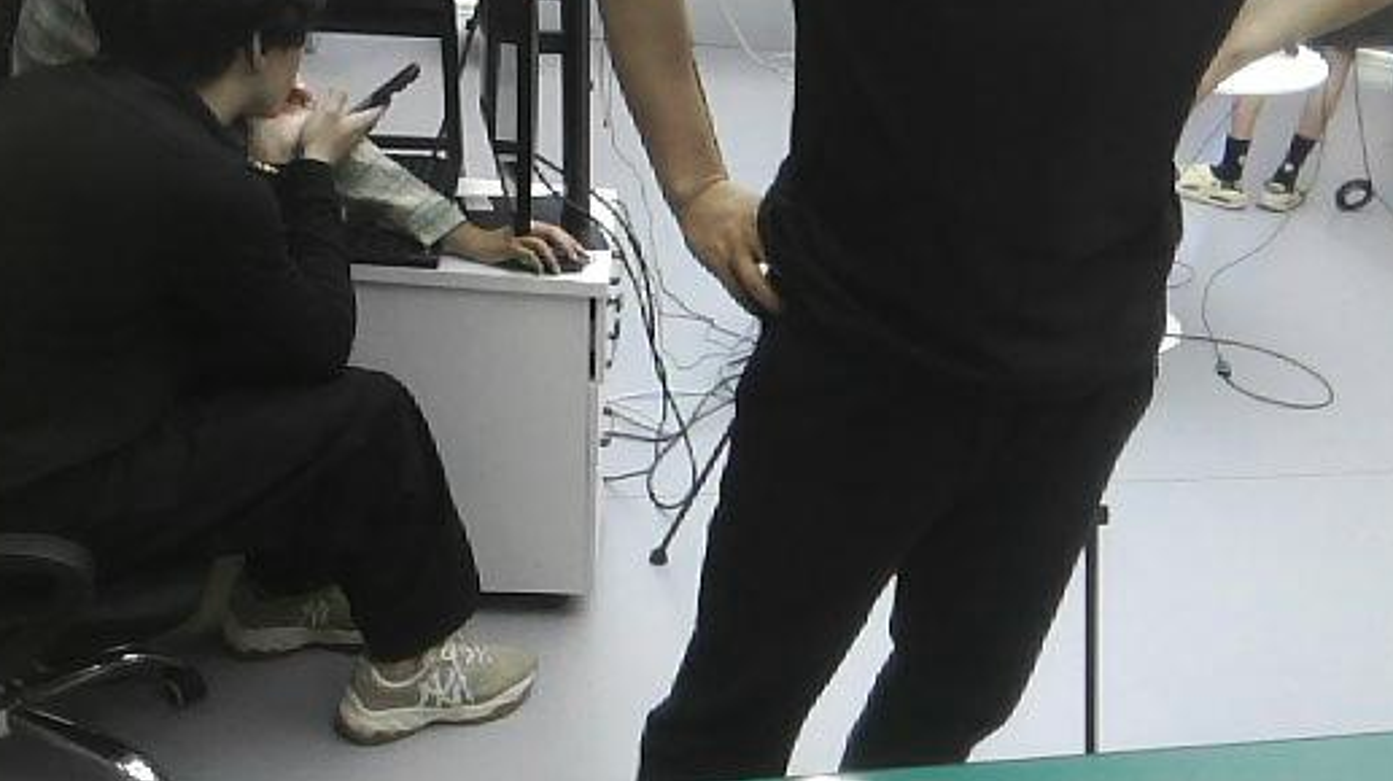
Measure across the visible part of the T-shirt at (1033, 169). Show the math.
Real span ≈ 31.2 cm
Edges: (792, 143), (1173, 185)
Span in the image = √((1173 − 792)² + (185 − 143)²) = 383 px
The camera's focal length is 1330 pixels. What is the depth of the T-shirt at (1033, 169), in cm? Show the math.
Depth = focal length × real span ÷ span in the image = 1330 × 31.2 ÷ 383 = 108.3 cm
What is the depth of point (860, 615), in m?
1.365
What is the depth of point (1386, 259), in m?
4.089
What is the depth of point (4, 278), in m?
1.325
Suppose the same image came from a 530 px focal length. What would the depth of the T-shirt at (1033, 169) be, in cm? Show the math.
Depth = focal length × real span ÷ span in the image = 530 × 31.2 ÷ 383 = 43.2 cm
